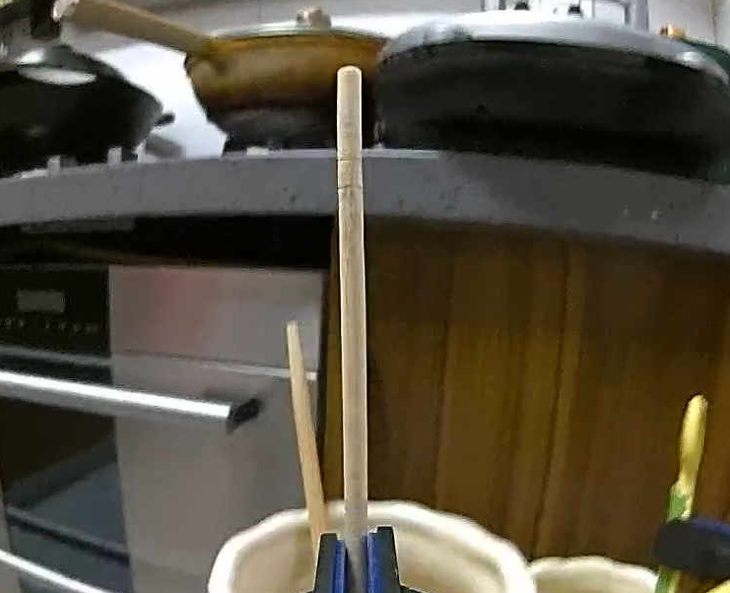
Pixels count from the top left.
Work out how far the grey counter at (558, 187) is from the camera's viewpoint.
37.0 cm.
So how far is the cream ceramic jar at (464, 571) from the grey counter at (558, 187)?
27.5 cm.
Looking at this photo, what's the depth of the cream ceramic jar at (464, 571)?
15.9 cm.
Quick one: depth of the spot at (143, 284)?
49.1 cm.
